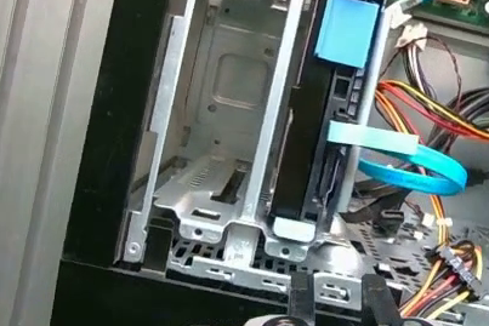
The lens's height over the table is 0.35 m.
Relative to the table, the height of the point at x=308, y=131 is 0.15 m.
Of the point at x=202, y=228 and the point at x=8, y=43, the point at x=202, y=228 is higher.
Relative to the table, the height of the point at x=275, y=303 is 0.17 m.
